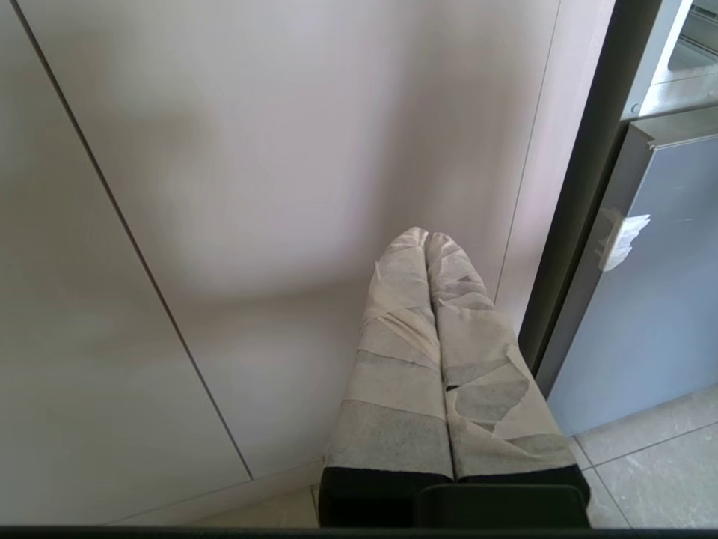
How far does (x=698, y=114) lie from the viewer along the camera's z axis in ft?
1.879

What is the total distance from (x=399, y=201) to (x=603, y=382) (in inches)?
24.14

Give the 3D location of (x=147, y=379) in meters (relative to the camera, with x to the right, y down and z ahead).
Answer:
(-0.276, 0.143, 0.655)

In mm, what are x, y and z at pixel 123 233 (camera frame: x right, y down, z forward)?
(-234, -35, 500)

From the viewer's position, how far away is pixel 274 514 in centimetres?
100.7

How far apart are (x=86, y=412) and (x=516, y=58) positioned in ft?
2.227

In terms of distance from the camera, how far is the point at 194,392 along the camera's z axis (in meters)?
0.706

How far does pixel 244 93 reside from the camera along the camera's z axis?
43.9 centimetres

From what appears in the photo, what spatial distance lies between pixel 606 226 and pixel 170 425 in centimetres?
67.6

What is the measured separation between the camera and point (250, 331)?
65.2 cm

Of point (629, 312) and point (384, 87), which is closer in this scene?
point (384, 87)

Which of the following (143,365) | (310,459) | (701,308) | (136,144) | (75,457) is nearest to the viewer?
(136,144)

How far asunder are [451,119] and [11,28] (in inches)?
14.86

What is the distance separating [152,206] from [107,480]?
21.13 inches

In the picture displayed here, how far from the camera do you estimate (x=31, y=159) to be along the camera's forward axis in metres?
0.425

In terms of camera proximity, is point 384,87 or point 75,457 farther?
point 75,457

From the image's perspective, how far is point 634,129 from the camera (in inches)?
21.93

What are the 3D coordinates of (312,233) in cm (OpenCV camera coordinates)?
(-5.4, -4.2, 56.9)

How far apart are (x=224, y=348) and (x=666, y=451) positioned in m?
1.019

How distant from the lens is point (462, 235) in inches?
25.49

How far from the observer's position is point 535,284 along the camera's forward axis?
81.7 cm

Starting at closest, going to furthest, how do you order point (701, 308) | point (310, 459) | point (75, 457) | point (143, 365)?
1. point (143, 365)
2. point (75, 457)
3. point (701, 308)
4. point (310, 459)

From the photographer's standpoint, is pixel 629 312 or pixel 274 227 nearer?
pixel 274 227
